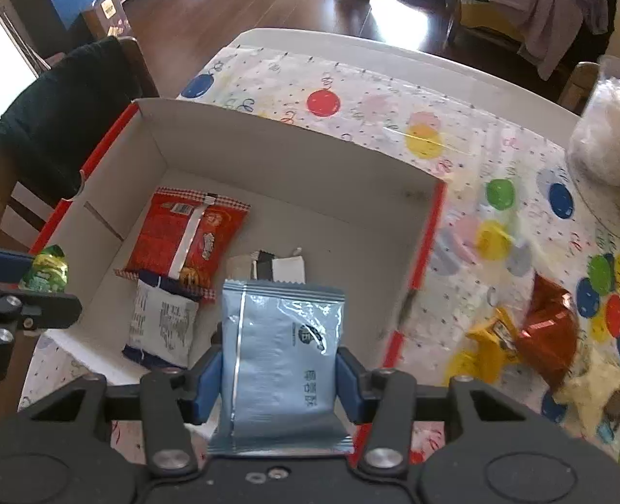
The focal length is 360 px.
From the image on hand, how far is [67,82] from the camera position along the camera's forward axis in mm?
450

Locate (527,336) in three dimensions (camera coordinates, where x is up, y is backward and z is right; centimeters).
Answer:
(-6.7, -25.7, 18.4)

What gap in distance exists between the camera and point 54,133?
1.501 ft

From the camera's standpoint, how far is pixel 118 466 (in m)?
0.047

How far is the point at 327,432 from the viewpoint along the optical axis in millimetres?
122

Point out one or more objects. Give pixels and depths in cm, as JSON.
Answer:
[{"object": "flat blue foil sachet", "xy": [282, 363], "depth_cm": 13.2}]

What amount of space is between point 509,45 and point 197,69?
1622 mm

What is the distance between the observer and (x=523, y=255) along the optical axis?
1.104 ft

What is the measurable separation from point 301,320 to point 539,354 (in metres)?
0.239

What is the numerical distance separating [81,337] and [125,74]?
485 millimetres

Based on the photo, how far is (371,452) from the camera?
0.192 feet

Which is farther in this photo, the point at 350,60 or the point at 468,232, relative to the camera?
the point at 350,60

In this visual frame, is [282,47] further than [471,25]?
No

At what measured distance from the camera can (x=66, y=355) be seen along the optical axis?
29.2 centimetres

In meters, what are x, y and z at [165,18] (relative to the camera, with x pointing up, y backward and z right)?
(1.558, -1.862, -0.906)

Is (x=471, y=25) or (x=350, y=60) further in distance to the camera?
(x=471, y=25)

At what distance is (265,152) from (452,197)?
0.665 ft

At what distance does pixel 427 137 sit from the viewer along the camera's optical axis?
39.7 cm
